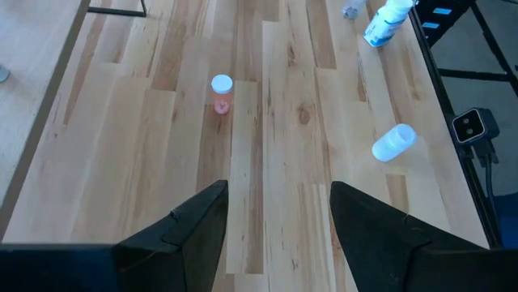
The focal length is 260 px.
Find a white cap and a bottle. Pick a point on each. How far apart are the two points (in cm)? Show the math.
White cap: at (222, 81), depth ≈ 34.0 cm
Bottle: at (400, 138), depth ≈ 34.3 cm
Gap across the image ≈ 24.5 cm
Depth gap = 34.3 - 34.0 = 0.3 cm
Distance = sqrt(gap across the image^2 + depth gap^2) = sqrt(24.5^2 + 0.3^2) = 24.5 cm
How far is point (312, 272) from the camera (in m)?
0.316
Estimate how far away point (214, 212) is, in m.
0.081
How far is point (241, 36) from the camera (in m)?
0.458
